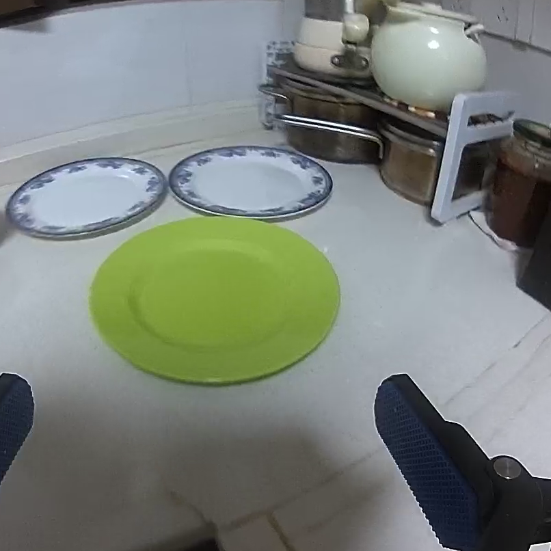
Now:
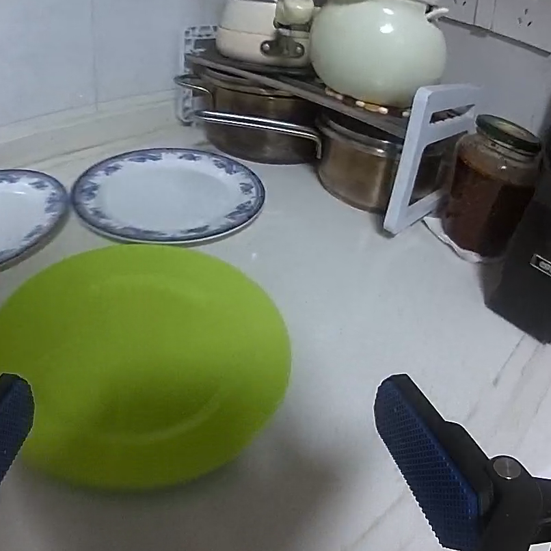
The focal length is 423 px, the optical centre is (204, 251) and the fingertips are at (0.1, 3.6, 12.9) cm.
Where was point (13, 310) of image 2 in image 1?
[115, 263]
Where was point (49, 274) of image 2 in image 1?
[147, 236]
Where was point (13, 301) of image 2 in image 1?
[116, 256]
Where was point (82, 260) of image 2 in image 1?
[175, 227]
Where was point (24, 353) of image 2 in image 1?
[126, 291]
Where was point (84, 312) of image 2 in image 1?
[177, 265]
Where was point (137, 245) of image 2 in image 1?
[223, 218]
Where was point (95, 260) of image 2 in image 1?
[186, 227]
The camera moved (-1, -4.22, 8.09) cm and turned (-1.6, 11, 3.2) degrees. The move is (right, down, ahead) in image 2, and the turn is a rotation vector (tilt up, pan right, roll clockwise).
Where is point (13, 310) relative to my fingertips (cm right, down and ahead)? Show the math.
Match in image 1: (115, 263)
Lens distortion: too large to triangulate
Depth by eye ≈ 30.5 cm
Right of the camera ≈ -15.0 cm
Down from the camera ≈ 4.6 cm
Offset = (right, down, depth) - fingertips = (-15.0, 4.6, 30.5) - (0.1, 3.6, 12.9) = (-15.1, 1.0, 17.6) cm
Between the fingers? no
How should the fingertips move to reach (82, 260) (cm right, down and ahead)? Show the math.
Match in image 1: (175, 227)
Lens distortion: small
With the camera's turn undone = (175, 227) rotated by (1.6, -11, -3.2) degrees = (89, 218)
Parallax in y = 218 - 260 = -42 px
Pixels from centre = 218 - 251 = -33 px
Depth = (focal length * move down - pixels from centre * move ahead) / parallax = (423 * (-4.22) - (-33) * 8.09) / (-42) = (-1785.06 - (-266.97)) / (-42) = -1518.09 / (-42) = 36.1 cm
Right of the camera ≈ -10.8 cm
Down from the camera ≈ 0.8 cm
Offset = (right, down, depth) - fingertips = (-10.8, 0.8, 36.1) - (0.1, 3.6, 12.9) = (-10.9, -2.8, 23.2) cm
Between the fingers? no
